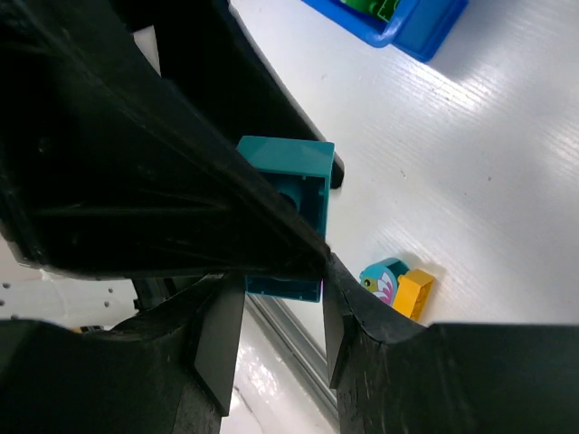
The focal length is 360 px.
How far away does the point at (135, 410) sit from the point where this was shot, in cm? Roughly is fine.
It's roughly 6 centimeters from the lens.

How far away does the point at (93, 90) sit from the point where this was shot, in cm? Roughly is fine.
It's roughly 8 centimeters from the lens.

How far away does the point at (540, 155) sit from the point where this was shot, in cm? Roughly is fine.
It's roughly 27 centimeters from the lens.

How far away does the point at (479, 57) sit from the point where this was shot, in cm? Roughly is fine.
It's roughly 29 centimeters from the lens.

How far away does the point at (504, 145) sit from the point where this was shot, in cm? Roughly is fine.
It's roughly 28 centimeters from the lens.

How far away does the point at (270, 290) sit from the point where this was shot, in cm? Roughly is fine.
It's roughly 14 centimeters from the lens.

